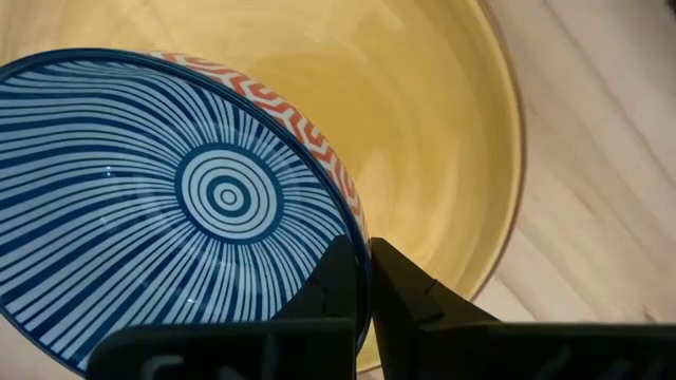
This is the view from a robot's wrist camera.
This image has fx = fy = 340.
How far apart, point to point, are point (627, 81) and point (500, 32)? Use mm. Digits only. 68
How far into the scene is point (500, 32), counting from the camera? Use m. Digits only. 0.158
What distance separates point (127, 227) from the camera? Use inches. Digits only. 5.4
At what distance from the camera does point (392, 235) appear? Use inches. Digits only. 7.9
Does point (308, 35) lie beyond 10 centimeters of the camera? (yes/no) Yes
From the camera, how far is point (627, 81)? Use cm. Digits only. 16.3
